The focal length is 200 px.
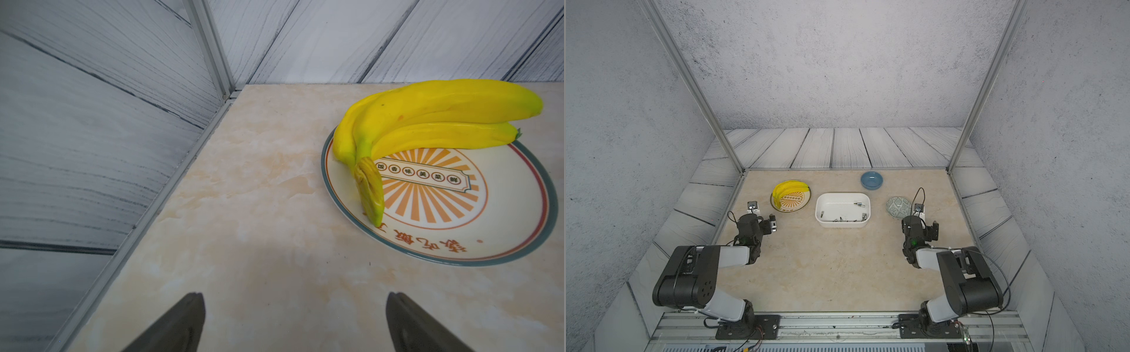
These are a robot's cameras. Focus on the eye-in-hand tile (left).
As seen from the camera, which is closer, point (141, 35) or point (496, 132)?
point (496, 132)

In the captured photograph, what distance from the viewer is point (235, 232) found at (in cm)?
19.8

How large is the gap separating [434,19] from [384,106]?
0.24 meters

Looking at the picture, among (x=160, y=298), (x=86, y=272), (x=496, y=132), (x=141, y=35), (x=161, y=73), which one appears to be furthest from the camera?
(x=161, y=73)

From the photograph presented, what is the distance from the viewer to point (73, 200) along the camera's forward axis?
0.23m

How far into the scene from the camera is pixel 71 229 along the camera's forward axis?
8.94 inches

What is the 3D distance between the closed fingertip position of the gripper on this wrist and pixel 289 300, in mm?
70

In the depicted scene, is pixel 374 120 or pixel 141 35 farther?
pixel 141 35

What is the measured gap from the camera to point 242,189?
231 mm

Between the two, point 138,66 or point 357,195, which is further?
point 138,66

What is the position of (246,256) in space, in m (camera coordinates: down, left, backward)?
(0.064, 0.037, -0.182)

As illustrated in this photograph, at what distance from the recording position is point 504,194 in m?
0.18

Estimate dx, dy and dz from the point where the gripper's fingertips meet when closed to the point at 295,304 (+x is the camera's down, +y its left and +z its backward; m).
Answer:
(0.039, -0.006, -0.058)

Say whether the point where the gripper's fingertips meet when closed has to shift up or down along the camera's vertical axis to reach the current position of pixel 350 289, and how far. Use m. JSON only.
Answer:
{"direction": "down", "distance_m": 0.028}

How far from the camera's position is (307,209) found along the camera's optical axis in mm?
204

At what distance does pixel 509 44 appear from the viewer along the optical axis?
12.16 inches

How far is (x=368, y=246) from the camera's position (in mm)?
173

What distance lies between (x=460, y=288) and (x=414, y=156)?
12.8 cm

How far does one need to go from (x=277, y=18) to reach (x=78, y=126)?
1.054 ft

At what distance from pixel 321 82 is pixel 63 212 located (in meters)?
0.43

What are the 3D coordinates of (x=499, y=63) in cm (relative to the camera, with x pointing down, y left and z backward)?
(-18.5, -35.3, -32.7)

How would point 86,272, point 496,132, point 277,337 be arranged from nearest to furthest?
point 277,337 → point 496,132 → point 86,272

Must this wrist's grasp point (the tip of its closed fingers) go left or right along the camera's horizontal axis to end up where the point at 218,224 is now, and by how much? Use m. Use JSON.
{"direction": "left", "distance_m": 0.071}

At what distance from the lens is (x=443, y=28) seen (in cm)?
30.9

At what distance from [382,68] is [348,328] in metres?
0.39

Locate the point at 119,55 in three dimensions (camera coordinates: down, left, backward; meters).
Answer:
(-0.155, 0.218, -0.257)
